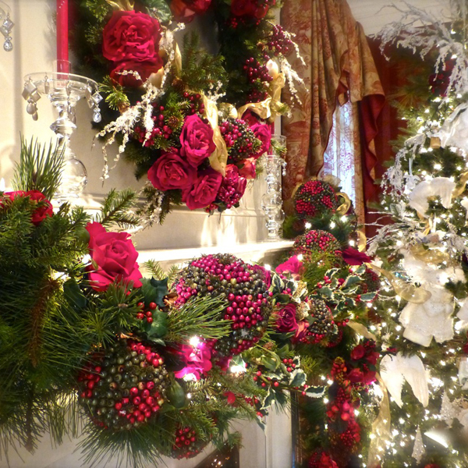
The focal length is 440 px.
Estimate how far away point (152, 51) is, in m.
0.752
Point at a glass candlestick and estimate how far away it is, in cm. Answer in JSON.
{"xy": [65, 121], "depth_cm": 64.5}
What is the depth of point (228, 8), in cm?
109.0
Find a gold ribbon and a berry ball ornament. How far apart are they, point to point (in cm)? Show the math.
Gold ribbon: at (218, 137), depth ≈ 82.6 cm
Berry ball ornament: at (236, 297), depth ≈ 62.4 cm
Offset in the image plane ≈ 27.6 cm
Depth offset = 82.6 − 62.4 = 20.2 cm
Distance = √(offset in the image plane² + depth offset²) = √(27.6² + 20.2²) = 34.2 cm
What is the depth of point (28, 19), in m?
0.691
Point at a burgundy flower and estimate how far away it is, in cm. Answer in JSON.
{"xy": [132, 42], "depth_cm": 73.2}
